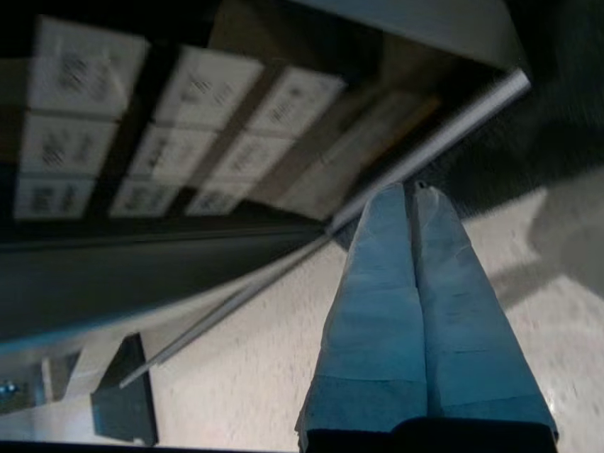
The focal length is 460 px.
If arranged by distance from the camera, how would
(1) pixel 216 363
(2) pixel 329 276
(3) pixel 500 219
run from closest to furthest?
(3) pixel 500 219 < (2) pixel 329 276 < (1) pixel 216 363

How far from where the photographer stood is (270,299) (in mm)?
295

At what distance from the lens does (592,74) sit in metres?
0.115

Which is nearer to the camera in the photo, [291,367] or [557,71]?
[557,71]

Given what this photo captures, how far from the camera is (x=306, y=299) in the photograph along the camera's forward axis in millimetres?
263

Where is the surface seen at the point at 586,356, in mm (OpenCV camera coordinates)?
(92, 43, 136)

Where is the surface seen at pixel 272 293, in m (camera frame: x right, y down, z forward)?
(-0.018, 0.042, 0.291)

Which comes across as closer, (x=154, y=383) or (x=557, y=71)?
(x=557, y=71)

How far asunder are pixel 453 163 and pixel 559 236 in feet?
0.152

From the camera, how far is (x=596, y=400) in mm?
134

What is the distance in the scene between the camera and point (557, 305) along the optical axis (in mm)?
143

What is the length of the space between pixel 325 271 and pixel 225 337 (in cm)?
13.8

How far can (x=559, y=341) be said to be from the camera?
143mm

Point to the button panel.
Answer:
(118, 132)

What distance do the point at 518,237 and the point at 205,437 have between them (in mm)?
334

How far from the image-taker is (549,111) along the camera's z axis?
0.130 meters

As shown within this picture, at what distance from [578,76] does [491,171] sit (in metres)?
0.045

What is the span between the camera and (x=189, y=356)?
1.346ft
